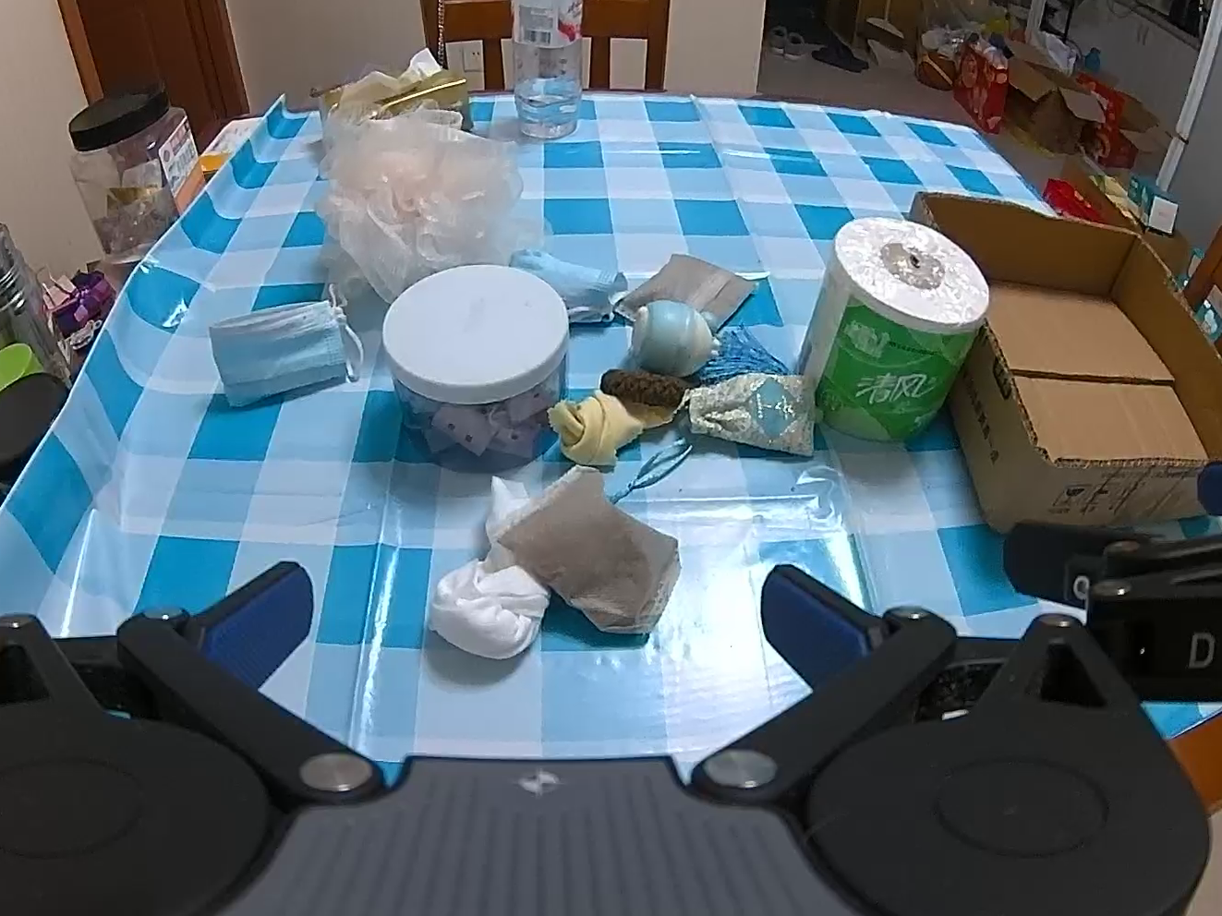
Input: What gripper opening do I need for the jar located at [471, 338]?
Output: That'd be about 8.9 cm.
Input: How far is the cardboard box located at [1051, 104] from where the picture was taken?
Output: Estimated at 224.6 cm.
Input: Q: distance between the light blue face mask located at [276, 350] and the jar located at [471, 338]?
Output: Estimated: 13.9 cm.
